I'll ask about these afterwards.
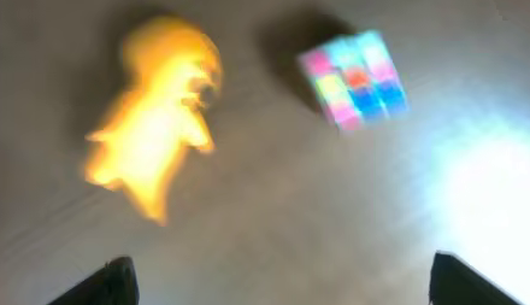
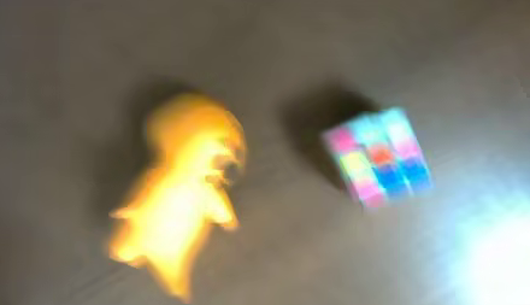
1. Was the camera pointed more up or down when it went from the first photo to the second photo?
up
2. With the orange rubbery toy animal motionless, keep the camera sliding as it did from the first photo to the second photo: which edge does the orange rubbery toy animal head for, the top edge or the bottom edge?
the bottom edge
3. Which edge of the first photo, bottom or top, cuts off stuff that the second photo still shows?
top
